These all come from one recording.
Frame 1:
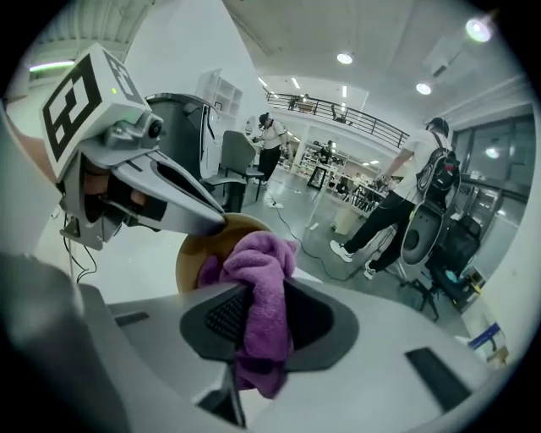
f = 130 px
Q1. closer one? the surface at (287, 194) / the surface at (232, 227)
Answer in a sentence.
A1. I'd say the surface at (232, 227).

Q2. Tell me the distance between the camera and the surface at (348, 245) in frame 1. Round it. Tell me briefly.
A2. About 109 centimeters from the camera.

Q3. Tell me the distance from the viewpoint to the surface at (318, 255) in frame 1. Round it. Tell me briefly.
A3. Looks like 108 centimeters.

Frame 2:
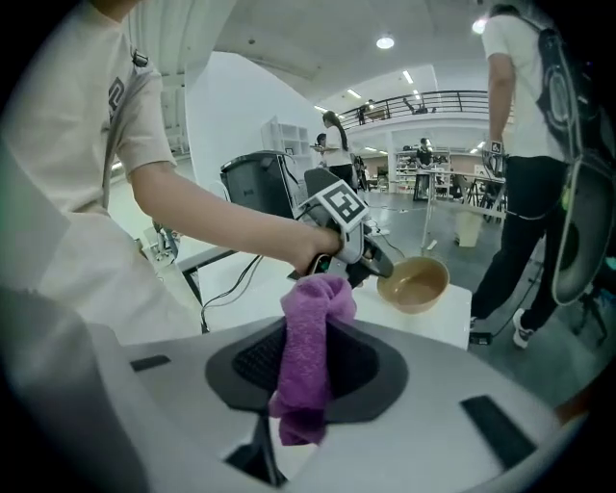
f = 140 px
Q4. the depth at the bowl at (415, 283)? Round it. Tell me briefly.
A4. 23 centimeters or so.

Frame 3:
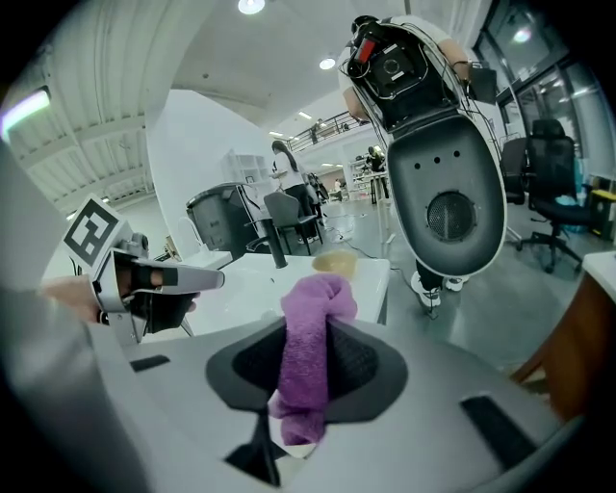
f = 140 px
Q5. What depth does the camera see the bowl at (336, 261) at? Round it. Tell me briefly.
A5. Roughly 37 centimeters from the viewpoint.

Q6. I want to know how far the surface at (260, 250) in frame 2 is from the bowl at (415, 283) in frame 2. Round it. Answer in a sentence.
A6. My estimate is 27 centimeters.

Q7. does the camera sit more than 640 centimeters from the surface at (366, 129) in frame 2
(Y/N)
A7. N

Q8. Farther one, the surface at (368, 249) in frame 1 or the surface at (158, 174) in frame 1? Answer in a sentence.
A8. The more distant is the surface at (368, 249) in frame 1.

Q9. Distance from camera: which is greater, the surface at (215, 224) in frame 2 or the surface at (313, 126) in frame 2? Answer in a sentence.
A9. The more distant is the surface at (313, 126) in frame 2.

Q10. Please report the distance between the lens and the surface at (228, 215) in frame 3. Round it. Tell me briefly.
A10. 124 centimeters.

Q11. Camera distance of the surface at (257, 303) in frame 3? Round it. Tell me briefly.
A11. Around 35 centimeters.

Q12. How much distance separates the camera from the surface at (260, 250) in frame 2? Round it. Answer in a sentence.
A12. The depth is 19 centimeters.

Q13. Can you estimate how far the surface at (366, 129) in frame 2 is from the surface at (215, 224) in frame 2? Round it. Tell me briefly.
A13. Around 564 centimeters, point to point.

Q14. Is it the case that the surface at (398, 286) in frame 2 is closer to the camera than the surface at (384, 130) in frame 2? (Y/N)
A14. Y

